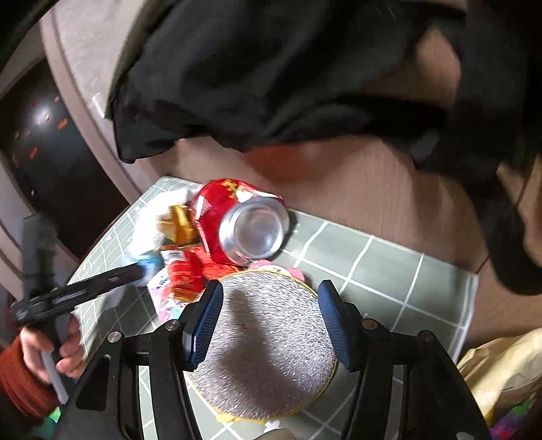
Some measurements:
depth reading for the spot at pixel (268, 160) (cm) = 20
sensor-to-round silver foil disc at (268, 348) distance (cm) = 11
line length the round silver foil disc at (268, 348) to the red can at (237, 219) (cm) = 10
the spot at pixel (118, 134)-the red can at (237, 219) closer to camera = red can at (237, 219)
viewer distance to the spot at pixel (120, 233) (cm) = 37
distance camera to the spot at pixel (154, 324) (cm) = 18
the spot at pixel (274, 281) z-depth (cm) = 14
